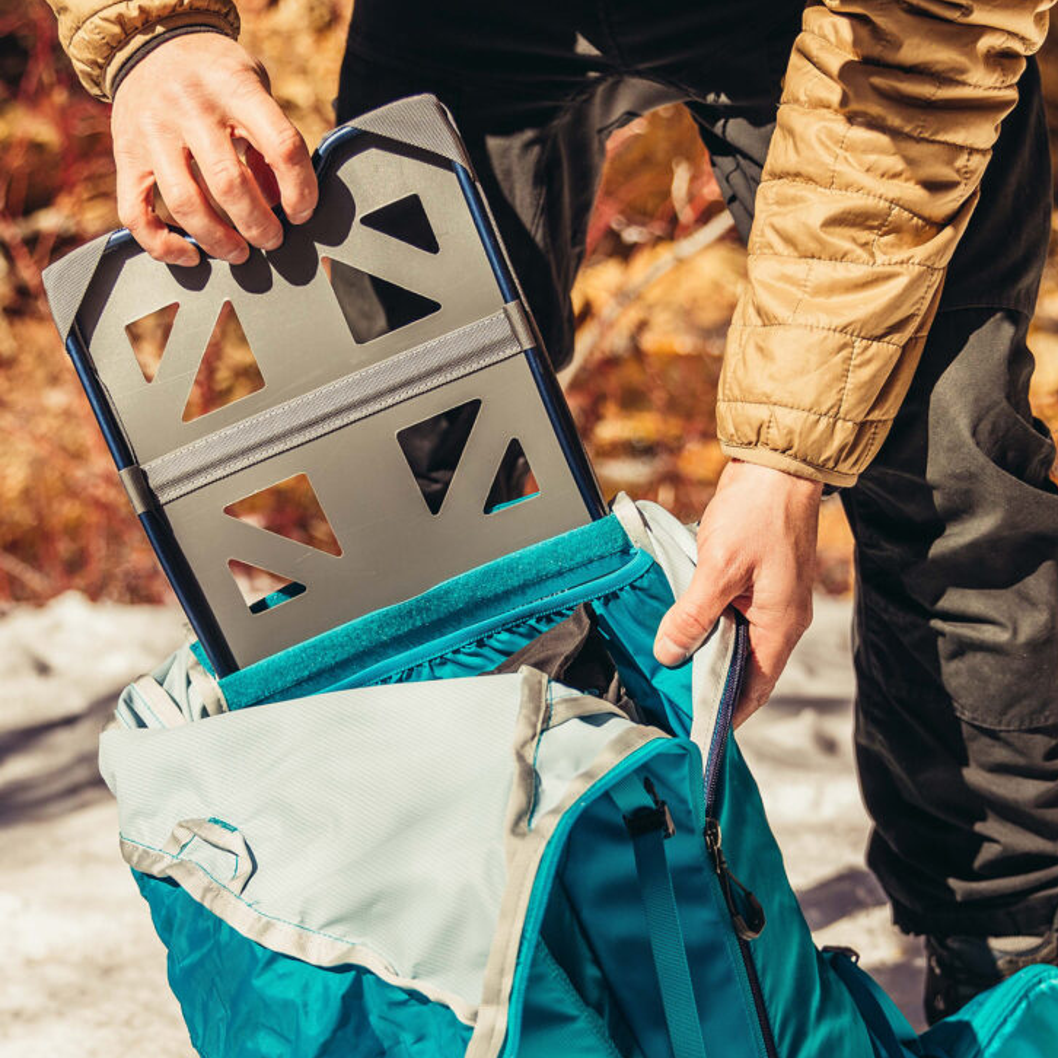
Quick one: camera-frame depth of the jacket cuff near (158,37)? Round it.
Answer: As far as I can tell, the jacket cuff near (158,37) is 35 in from the camera.
